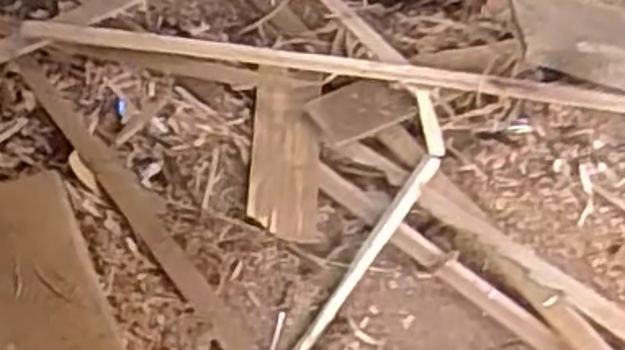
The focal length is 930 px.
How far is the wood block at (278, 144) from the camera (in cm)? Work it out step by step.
Edge pixels: (285, 71), (281, 240)
True size ~ 14.9 cm
Size in the image = sqrt((285 - 281)**2 + (240 - 71)**2) = 169 px
Depth = focal length * true size / size in the image = 930 * 14.9 / 169 = 82.0 cm
